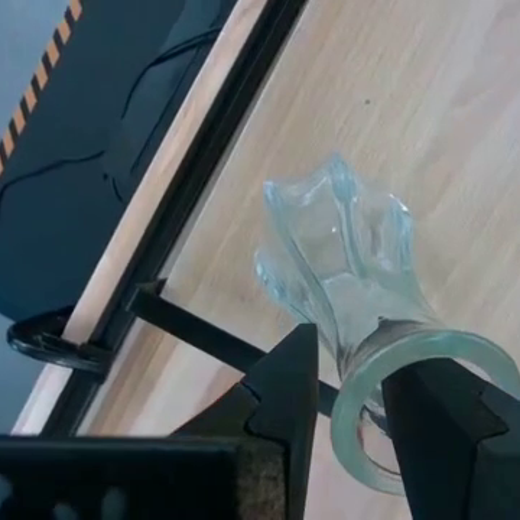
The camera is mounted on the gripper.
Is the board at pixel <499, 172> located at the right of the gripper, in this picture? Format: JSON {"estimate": true}
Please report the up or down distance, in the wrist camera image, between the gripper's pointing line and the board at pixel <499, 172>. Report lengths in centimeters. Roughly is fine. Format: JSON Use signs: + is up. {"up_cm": 2}
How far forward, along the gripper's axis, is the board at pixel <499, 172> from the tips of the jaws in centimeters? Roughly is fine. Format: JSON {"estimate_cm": 12}
